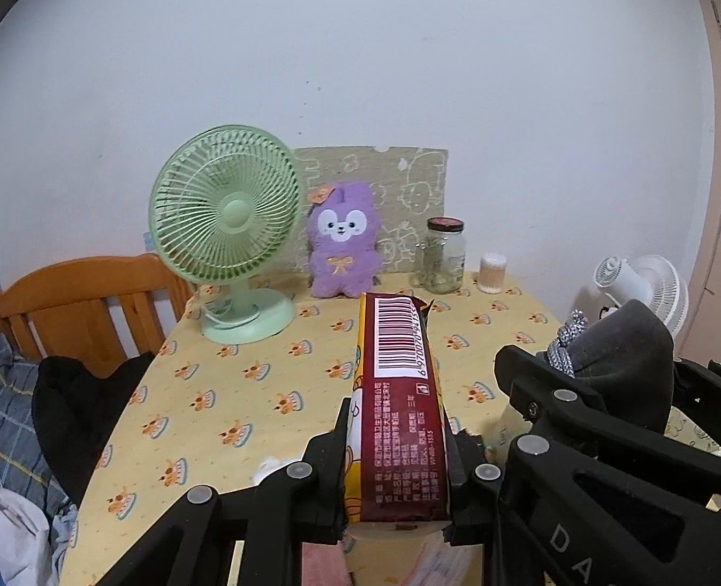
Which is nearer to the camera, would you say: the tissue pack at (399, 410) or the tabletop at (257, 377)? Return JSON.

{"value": "tissue pack"}

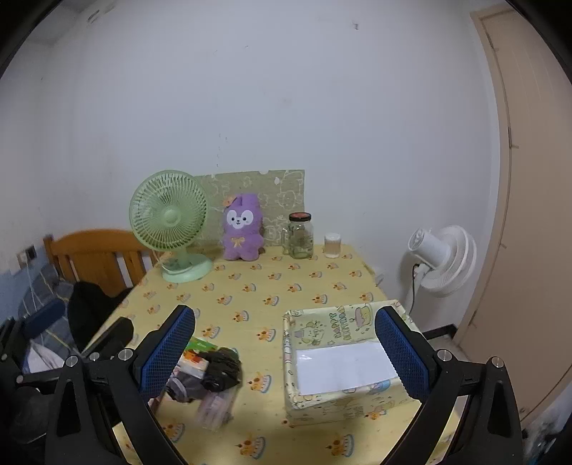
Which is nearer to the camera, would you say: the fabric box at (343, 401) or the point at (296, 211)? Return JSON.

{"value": "fabric box at (343, 401)"}

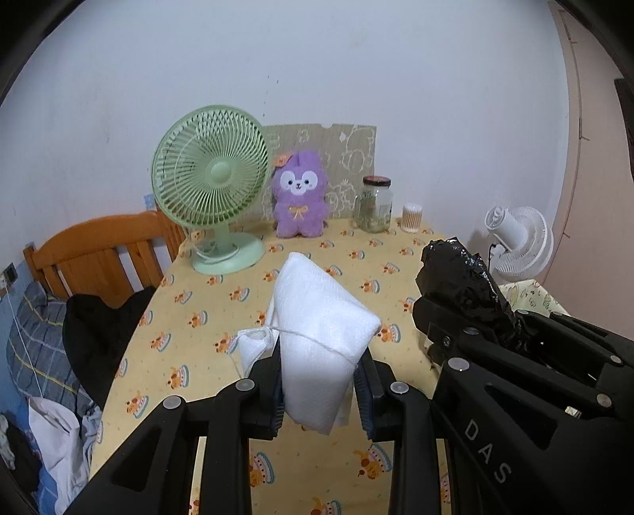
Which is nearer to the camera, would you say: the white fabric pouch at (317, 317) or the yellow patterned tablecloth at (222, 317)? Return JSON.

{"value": "white fabric pouch"}

